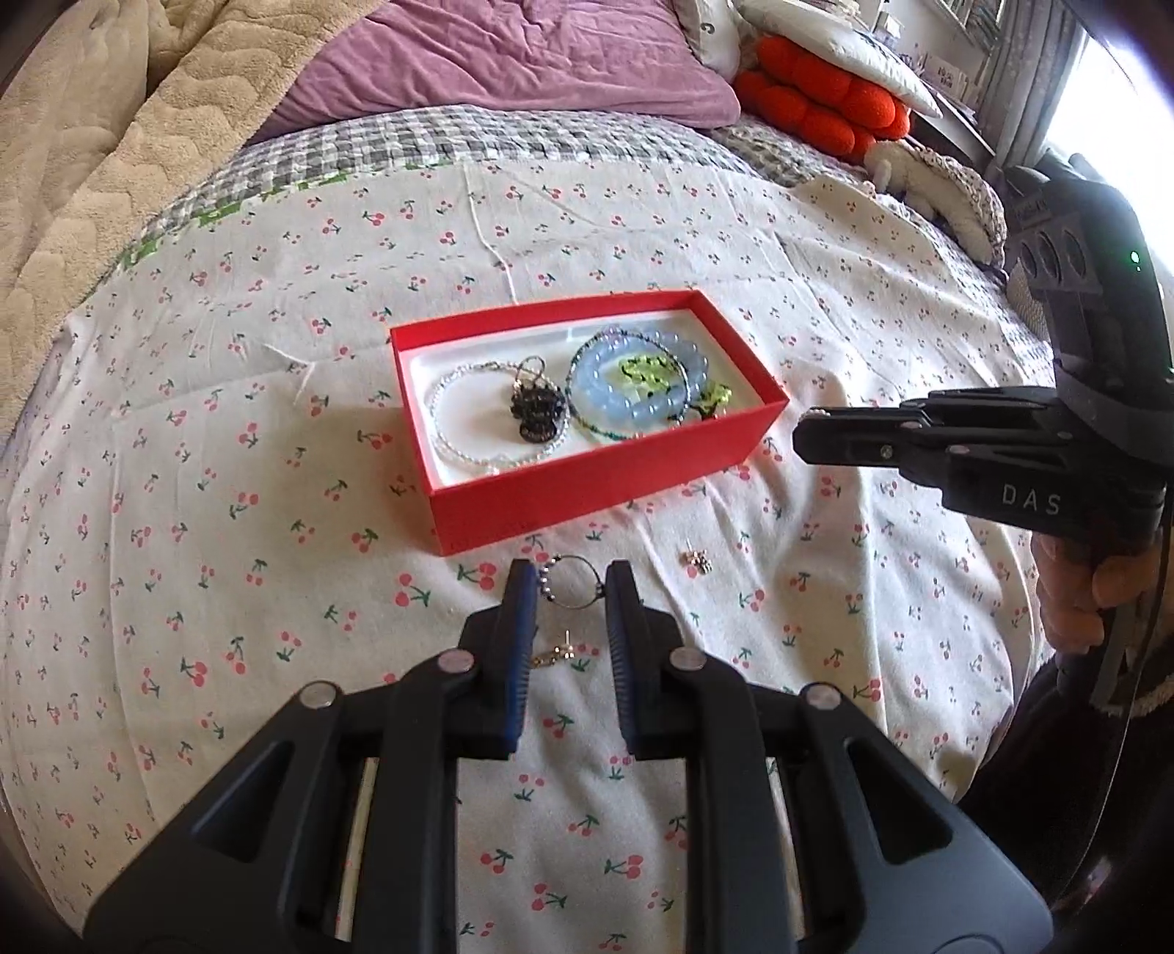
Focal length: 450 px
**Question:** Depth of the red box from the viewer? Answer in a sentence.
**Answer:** The red box sits about 6.8 in away.

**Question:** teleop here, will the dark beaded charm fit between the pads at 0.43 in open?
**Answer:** Nope.

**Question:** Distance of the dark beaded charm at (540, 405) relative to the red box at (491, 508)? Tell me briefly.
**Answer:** ~1.8 in

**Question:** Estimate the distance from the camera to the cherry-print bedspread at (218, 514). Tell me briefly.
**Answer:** Depth: 6.9 in.

